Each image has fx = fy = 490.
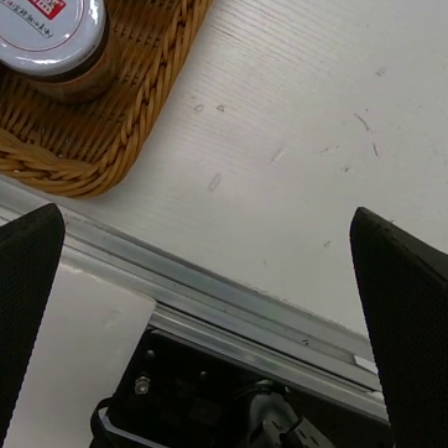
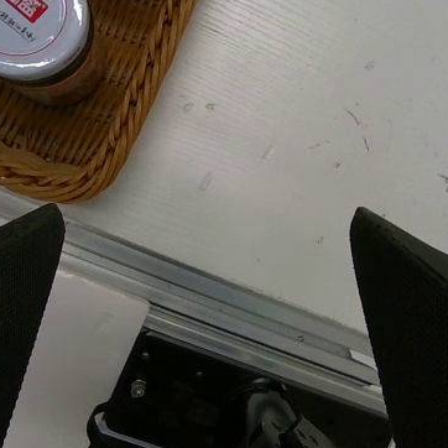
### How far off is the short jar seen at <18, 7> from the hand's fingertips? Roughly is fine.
Around 0.14 meters, I'd say.

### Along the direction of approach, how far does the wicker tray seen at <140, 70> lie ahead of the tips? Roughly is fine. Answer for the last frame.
About 0.13 meters.

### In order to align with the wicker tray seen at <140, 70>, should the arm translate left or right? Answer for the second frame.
My answer: left.

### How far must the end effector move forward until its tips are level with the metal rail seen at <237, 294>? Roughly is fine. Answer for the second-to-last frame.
0.06 meters more.

